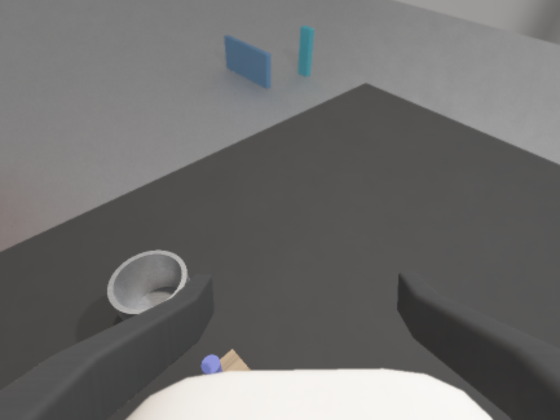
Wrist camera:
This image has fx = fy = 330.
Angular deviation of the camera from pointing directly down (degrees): 45
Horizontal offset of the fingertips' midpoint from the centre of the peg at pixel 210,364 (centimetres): 4.6
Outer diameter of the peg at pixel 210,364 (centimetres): 0.9
